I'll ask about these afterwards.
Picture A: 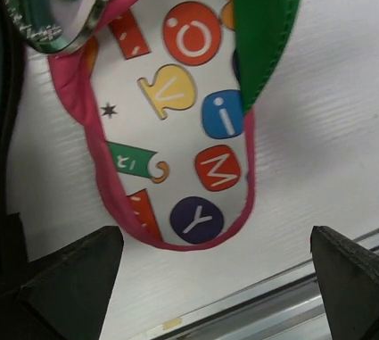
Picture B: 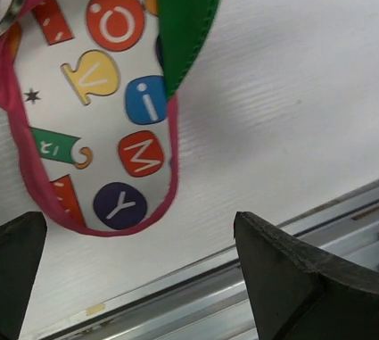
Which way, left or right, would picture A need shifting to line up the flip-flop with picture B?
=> left
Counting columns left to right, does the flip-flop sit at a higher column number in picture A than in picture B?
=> yes
